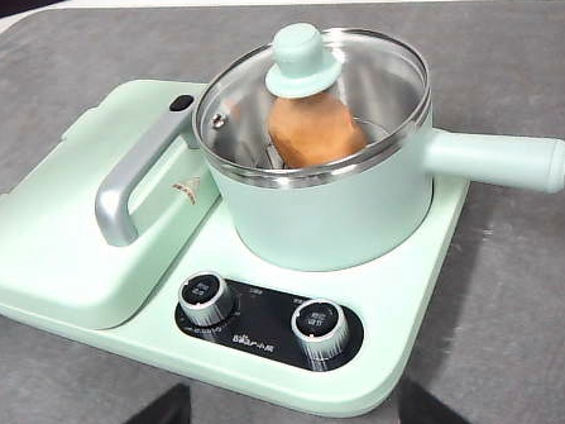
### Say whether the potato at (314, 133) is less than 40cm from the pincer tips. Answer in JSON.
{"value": true}

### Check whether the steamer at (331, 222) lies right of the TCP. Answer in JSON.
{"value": true}

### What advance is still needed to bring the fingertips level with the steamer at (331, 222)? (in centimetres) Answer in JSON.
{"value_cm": 23.5}

